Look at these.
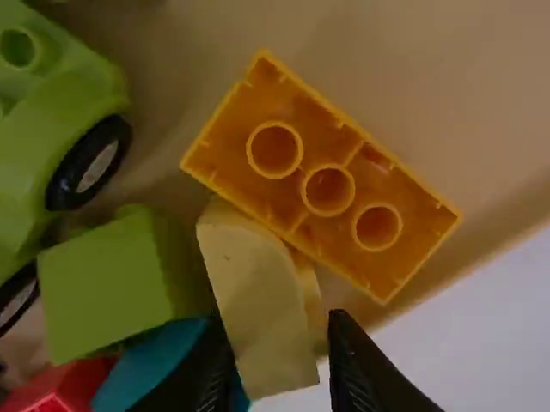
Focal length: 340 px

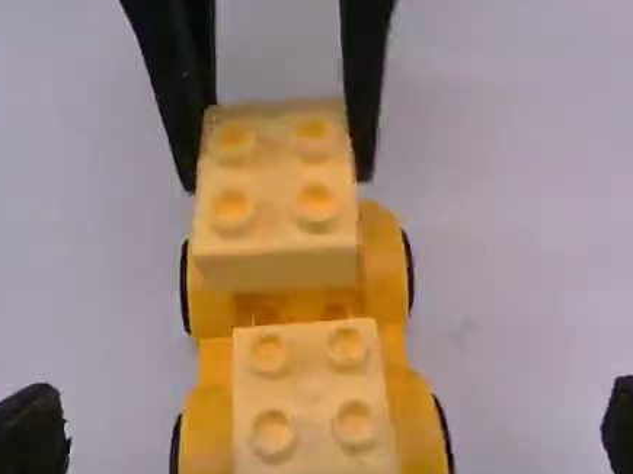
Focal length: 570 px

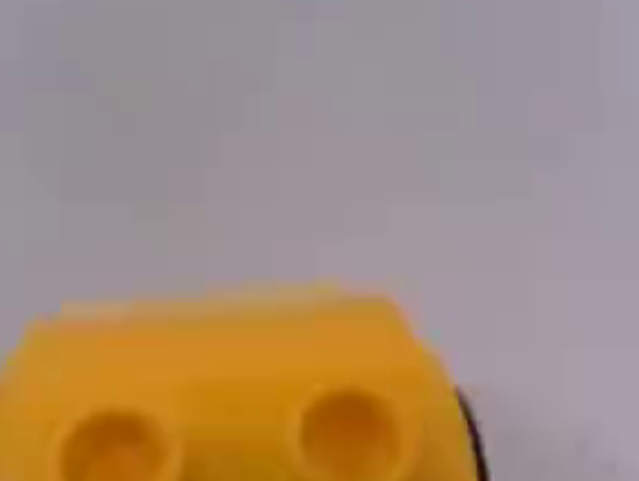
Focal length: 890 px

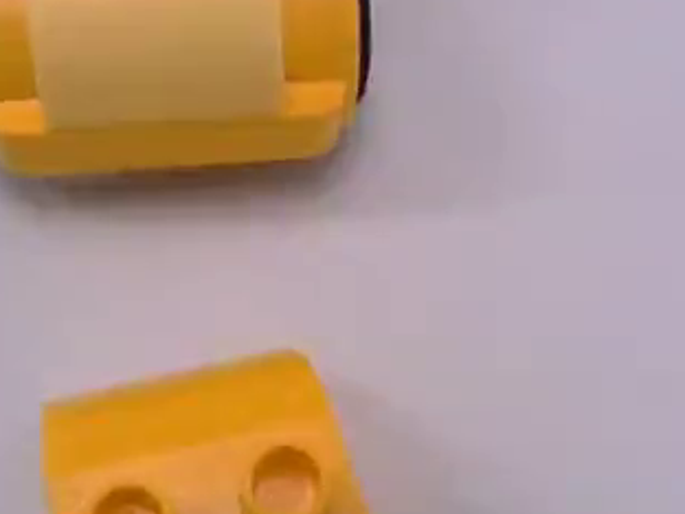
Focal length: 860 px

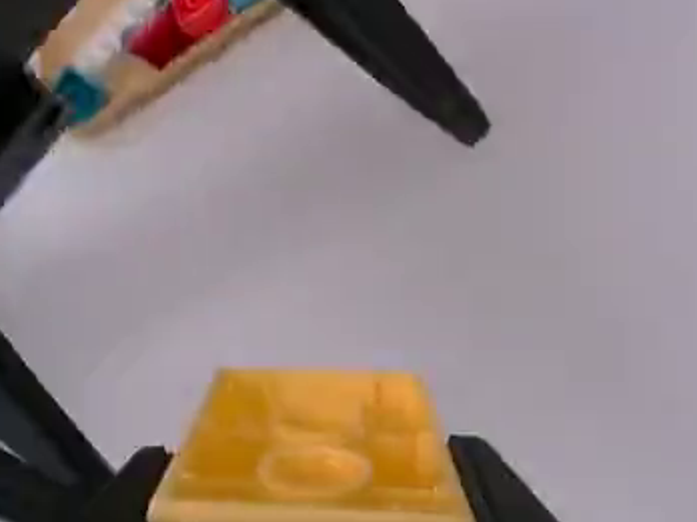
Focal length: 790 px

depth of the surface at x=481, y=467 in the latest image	0.086 m.
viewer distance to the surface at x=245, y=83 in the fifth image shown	0.478 m.
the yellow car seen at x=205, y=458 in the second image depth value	0.118 m.
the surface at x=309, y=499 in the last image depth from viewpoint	0.079 m.
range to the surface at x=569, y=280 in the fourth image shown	0.133 m.
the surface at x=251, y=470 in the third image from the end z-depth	0.063 m.
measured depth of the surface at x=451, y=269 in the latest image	0.375 m.
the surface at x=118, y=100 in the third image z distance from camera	0.172 m.
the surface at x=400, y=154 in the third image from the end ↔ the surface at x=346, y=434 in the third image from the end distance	0.108 m.
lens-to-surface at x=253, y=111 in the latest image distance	0.466 m.
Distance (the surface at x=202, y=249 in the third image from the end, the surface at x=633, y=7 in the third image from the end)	0.113 m.
